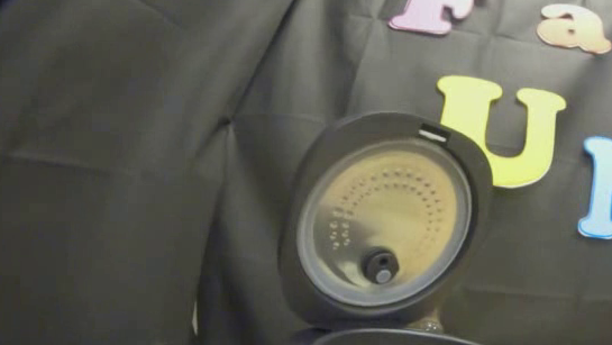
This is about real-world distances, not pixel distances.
1. Between pixel (254, 0) and pixel (594, 80), how far is it?
Around 103.2 cm.
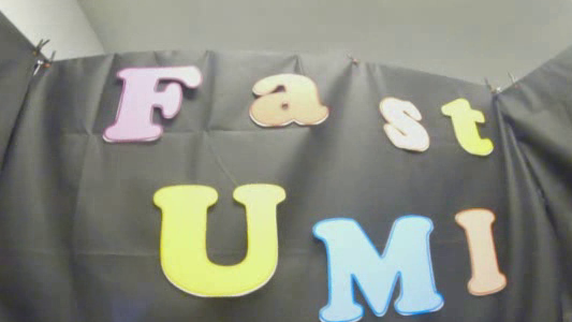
2. Between pixel (404, 151) and pixel (311, 273), how far is it?
Around 54.7 cm.
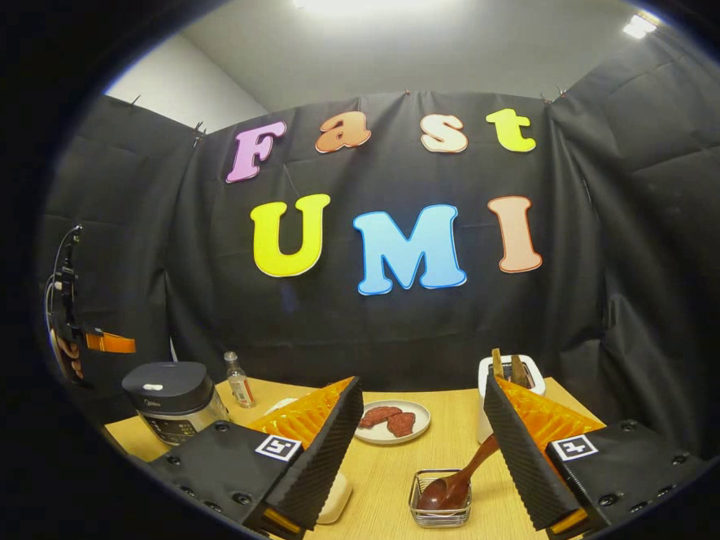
3. Between pixel (456, 147) and pixel (437, 232), how far is it?
Around 40.1 cm.
